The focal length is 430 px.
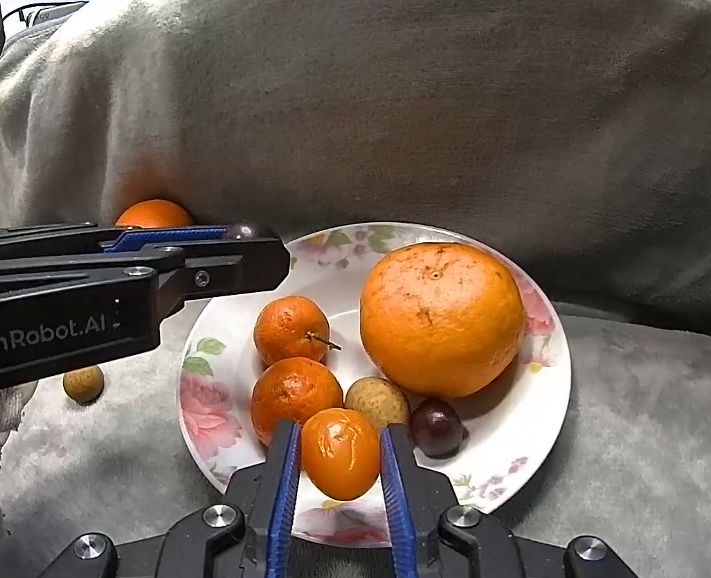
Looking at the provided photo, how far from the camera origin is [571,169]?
0.179 meters

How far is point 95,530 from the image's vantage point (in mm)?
154

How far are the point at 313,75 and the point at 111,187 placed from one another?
187 millimetres

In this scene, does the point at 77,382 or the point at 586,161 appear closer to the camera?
the point at 586,161

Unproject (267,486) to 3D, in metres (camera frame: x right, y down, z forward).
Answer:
(-0.020, 0.044, 0.087)

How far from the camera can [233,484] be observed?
90 millimetres

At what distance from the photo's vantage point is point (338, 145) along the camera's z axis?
0.212 m

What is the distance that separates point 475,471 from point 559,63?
171mm

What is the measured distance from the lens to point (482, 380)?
0.162 m

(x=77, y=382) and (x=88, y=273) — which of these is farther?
(x=77, y=382)

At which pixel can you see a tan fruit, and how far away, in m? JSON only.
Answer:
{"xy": [376, 401], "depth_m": 0.167}

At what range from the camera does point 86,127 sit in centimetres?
24.1

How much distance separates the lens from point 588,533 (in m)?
0.134

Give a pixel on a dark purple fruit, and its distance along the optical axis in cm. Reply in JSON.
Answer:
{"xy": [248, 230], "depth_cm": 15.2}

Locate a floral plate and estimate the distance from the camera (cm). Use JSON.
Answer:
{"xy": [194, 375], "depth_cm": 18.7}

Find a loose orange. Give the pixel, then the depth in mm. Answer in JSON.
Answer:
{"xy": [153, 214], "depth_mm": 256}

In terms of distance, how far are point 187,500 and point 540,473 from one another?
0.158 metres

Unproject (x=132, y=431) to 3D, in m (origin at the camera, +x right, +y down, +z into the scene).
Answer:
(-0.120, 0.075, 0.197)

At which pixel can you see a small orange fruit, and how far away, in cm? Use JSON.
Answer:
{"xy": [340, 453], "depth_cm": 11.3}

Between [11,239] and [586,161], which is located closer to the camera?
[11,239]

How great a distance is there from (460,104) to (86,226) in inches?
6.70

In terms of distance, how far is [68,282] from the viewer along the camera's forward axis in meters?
0.072
